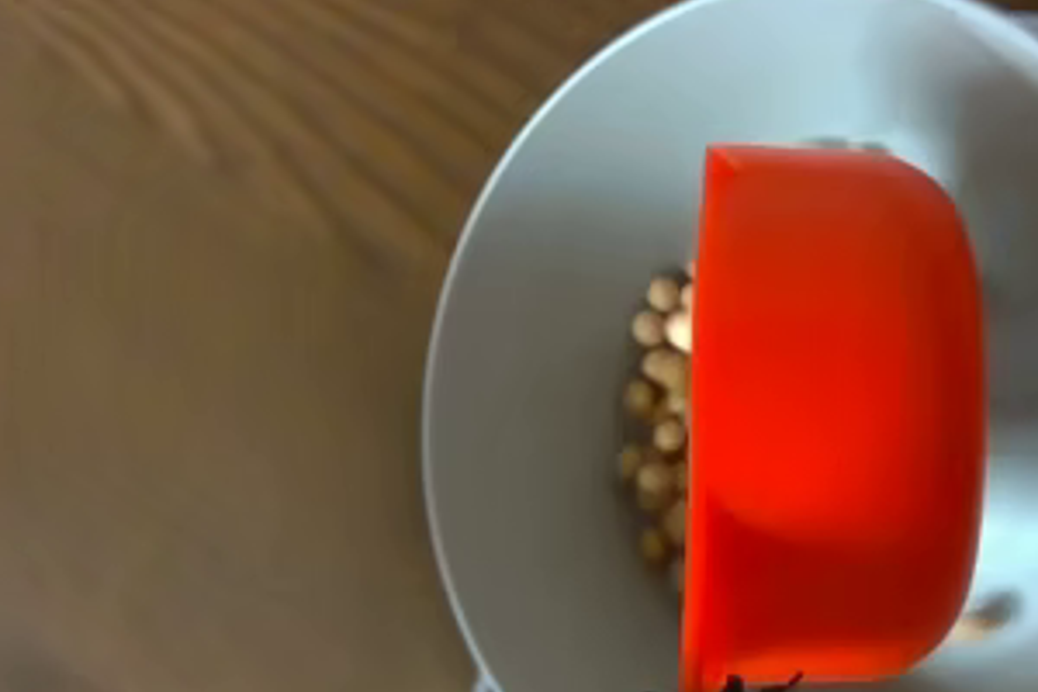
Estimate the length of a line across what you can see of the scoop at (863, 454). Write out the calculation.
True size ≈ 2.7 cm
Edges: (692, 448), (986, 459)
Apparent size = √((986 − 692)² + (459 − 448)²) = 294 px
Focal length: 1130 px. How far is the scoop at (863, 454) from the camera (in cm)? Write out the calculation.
Depth = focal length × true size ÷ apparent size = 1130 × 2.7 ÷ 294 = 10.4 cm
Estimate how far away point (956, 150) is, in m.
0.164
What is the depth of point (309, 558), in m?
0.332
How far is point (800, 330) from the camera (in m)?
0.098
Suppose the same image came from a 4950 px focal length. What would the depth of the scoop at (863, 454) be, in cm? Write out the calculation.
Depth = focal length × true size ÷ apparent size = 4950 × 2.7 ÷ 294 = 45.5 cm
